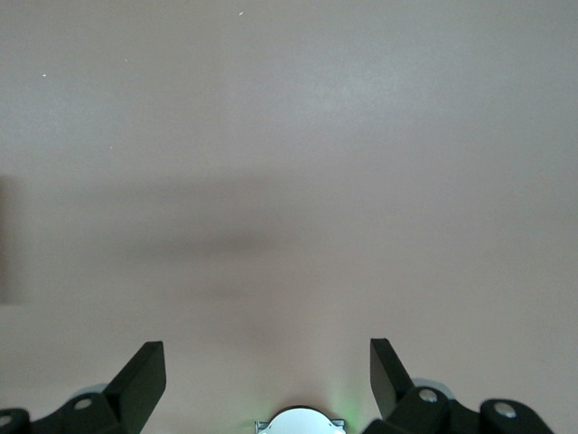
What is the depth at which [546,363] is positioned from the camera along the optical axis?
2.212 feet

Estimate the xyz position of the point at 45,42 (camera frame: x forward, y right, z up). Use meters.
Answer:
(0.554, -0.393, 0.280)

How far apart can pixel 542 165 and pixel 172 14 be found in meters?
0.653

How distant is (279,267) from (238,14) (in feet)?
1.385

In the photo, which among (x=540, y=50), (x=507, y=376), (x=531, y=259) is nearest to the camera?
(x=540, y=50)

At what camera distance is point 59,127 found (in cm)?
58.5

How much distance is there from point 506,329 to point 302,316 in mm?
388

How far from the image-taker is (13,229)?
2.061 ft

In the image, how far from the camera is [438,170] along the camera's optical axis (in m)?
0.591

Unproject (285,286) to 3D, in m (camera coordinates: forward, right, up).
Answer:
(0.645, -0.010, -0.125)

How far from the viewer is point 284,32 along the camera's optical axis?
0.544m

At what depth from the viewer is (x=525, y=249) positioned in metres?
0.621

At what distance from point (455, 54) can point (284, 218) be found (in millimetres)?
380

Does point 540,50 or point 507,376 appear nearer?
point 540,50

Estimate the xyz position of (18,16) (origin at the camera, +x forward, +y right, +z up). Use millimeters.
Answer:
(545, -428, 316)

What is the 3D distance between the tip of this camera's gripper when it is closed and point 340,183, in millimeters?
462

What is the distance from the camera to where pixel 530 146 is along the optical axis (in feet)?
1.899

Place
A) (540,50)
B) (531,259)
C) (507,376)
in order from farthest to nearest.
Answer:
1. (507,376)
2. (531,259)
3. (540,50)

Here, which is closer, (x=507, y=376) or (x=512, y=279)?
(x=512, y=279)

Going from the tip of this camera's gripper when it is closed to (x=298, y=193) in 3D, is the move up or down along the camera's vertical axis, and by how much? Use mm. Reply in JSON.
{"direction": "up", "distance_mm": 103}

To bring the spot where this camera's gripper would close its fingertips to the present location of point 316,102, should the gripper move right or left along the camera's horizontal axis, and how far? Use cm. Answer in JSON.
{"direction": "right", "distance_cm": 5.2}

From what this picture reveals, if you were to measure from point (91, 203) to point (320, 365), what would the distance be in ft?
1.714

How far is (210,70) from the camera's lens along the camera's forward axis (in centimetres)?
55.9

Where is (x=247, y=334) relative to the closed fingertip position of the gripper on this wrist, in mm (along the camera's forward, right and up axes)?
(508, -73, -165)

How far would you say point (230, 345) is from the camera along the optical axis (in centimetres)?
67.8

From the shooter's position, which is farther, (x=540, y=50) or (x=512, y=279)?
(x=512, y=279)

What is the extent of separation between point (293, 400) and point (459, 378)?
0.332 meters
